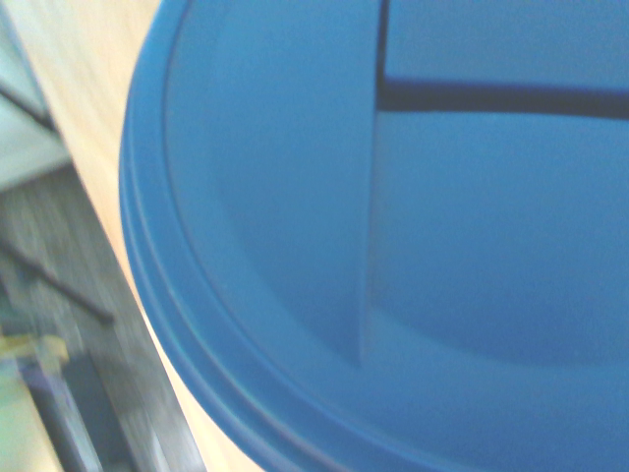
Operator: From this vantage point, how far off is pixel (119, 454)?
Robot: 4.2 feet
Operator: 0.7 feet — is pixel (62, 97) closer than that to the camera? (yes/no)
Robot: no
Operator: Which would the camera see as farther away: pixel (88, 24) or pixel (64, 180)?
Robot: pixel (64, 180)
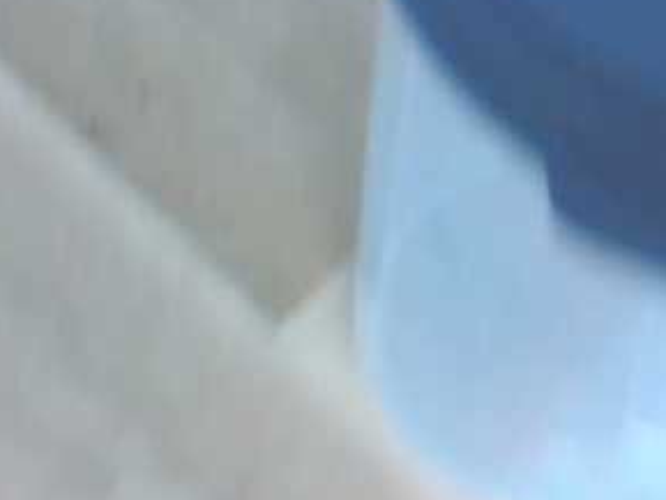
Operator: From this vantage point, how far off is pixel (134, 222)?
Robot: 1.3 feet
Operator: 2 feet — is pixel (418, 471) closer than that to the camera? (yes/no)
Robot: yes
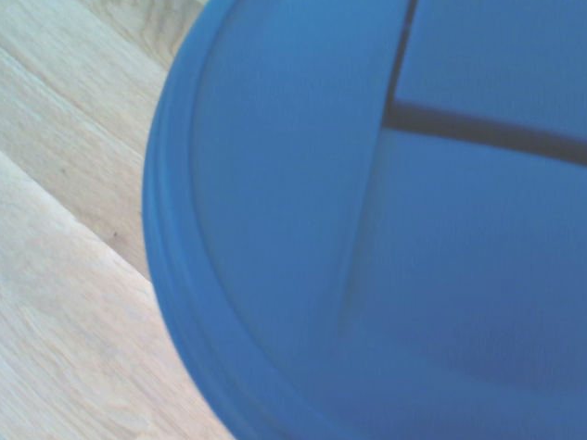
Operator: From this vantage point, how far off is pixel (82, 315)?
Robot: 1.0 feet
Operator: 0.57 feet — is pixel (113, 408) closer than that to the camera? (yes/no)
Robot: no
